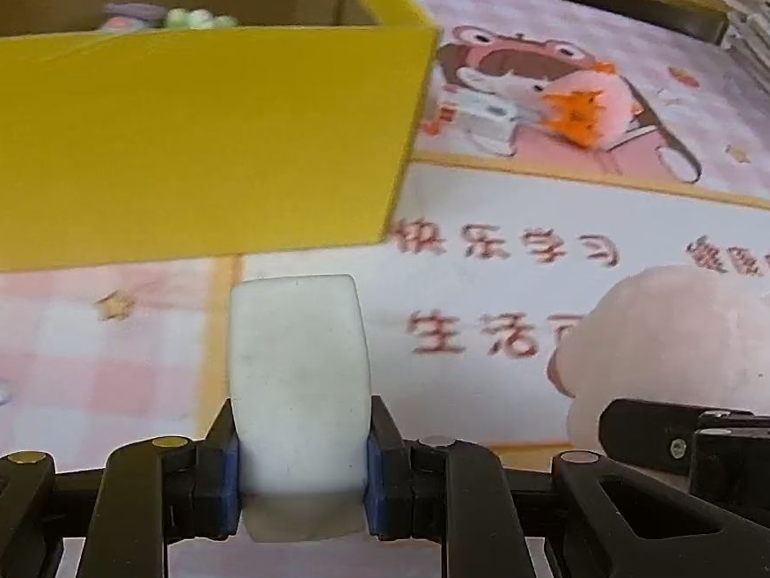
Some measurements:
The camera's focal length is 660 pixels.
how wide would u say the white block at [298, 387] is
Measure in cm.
2.6 centimeters

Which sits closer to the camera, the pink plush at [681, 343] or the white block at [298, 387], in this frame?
the white block

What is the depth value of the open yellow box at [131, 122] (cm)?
23.6 centimeters

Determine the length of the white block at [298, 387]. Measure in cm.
5.5 centimeters

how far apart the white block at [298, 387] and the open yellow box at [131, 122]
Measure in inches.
5.9 inches

